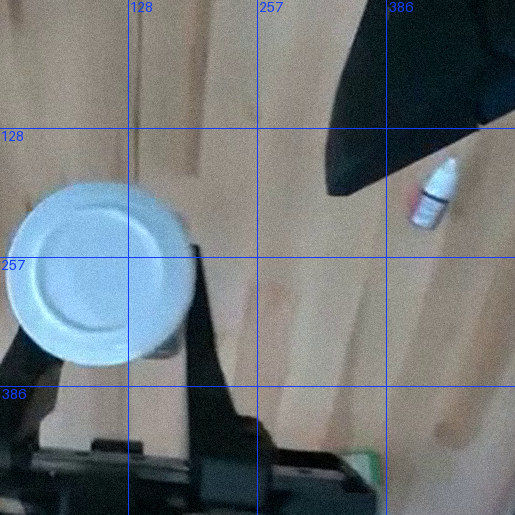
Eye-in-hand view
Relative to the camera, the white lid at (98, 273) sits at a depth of 5 inches.
